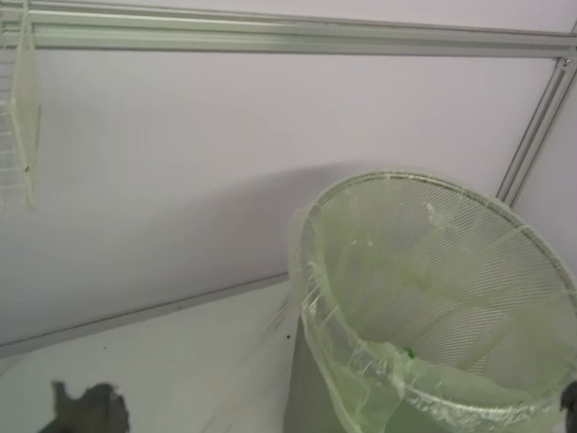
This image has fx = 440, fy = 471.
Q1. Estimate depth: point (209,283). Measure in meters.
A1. 0.719m from the camera.

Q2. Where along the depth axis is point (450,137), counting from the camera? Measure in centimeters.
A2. I'd say 73.2cm.

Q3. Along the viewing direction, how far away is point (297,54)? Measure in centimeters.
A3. Maybe 52.1cm.

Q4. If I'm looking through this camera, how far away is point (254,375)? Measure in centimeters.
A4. About 62.7cm from the camera.

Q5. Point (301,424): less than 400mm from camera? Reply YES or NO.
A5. NO

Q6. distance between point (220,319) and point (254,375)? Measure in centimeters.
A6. About 9.6cm.

